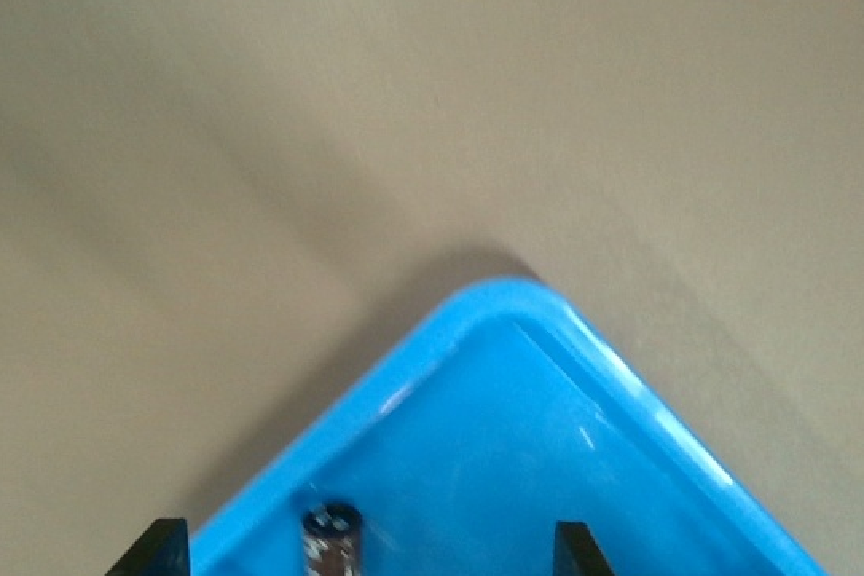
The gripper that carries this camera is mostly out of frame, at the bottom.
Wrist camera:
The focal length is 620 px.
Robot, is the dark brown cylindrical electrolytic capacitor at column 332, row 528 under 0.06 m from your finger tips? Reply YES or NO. NO
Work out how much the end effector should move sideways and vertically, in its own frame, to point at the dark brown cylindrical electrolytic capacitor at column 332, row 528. 0.027 m to the left and 0.047 m down
